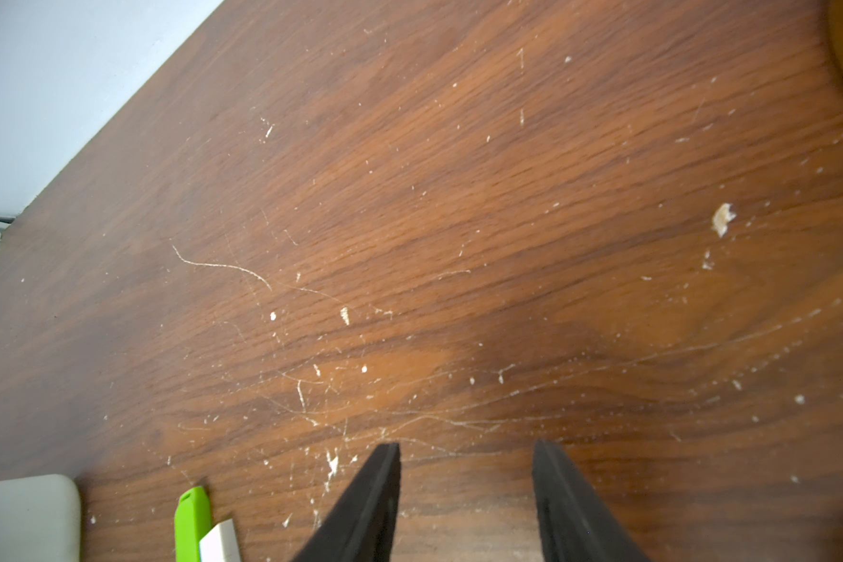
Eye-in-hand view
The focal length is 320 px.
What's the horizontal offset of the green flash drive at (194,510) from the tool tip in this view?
left: 15.1 centimeters

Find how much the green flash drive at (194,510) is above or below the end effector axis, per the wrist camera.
down: 10.3 centimeters

